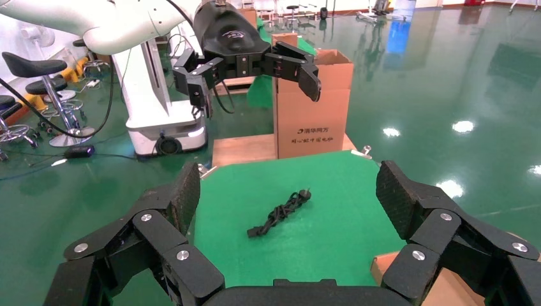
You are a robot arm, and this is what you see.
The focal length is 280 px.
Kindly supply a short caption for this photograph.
Robot workspace with bundled black cable

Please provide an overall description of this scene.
A green work surface holds a bundled black cable, with a cardboard box standing behind it. Black gripper parts frame the lower part of the view, and a white robot with a black gripper stands on the far side. The room has a glossy green floor, with several stools at the left.

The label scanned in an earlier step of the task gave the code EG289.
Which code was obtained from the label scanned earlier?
The code obtained from the label was EG289.

Going by depth from the camera, is pixel 238,146 the nearer one relative to pixel 349,255? Return a boolean.
false

Camera-to-printed cardboard carton at 312,108 range?
It's about 1.49 m away.

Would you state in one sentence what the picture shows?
The picture shows a bundled black cable lying on a green surface between black gripper parts, with a cardboard box and a white robot beyond it.

